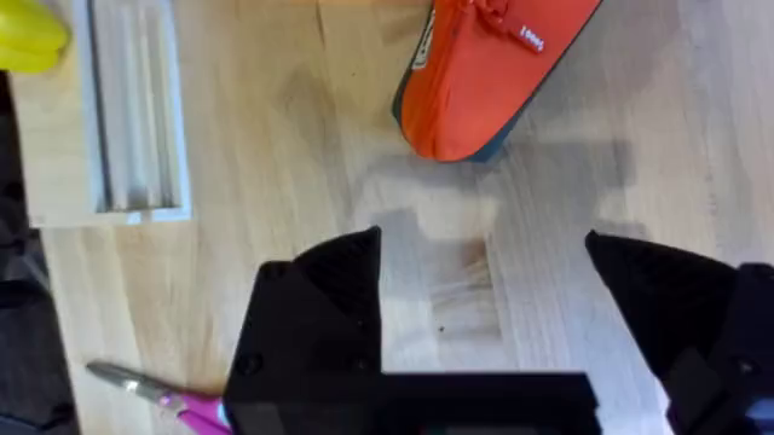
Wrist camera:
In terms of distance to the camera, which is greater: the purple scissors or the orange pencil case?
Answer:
The more distant is the purple scissors.
